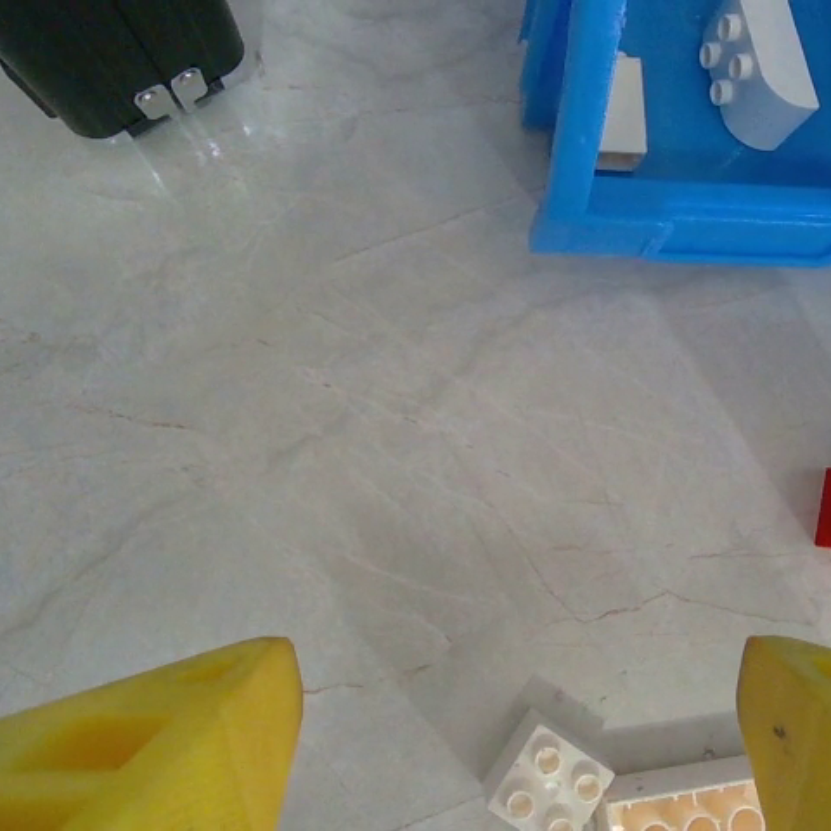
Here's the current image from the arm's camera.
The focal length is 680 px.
[request] In the image seen by the wrist camera, must the arm shift upward or downward to aim at the small white lego @ (x=708, y=795)? Reply in plain English.
[reply] I'd say down.
[request] What direction, left or right, puts the gripper in line with the small white lego @ (x=708, y=795)? Reply in plain English.
[reply] The small white lego @ (x=708, y=795)? right.
[request] How far is the small white lego @ (x=708, y=795) in front of your fingers, counting only the gripper's forward direction? [mm] Reply in plain English.
[reply] About 80 millimeters, forward only.
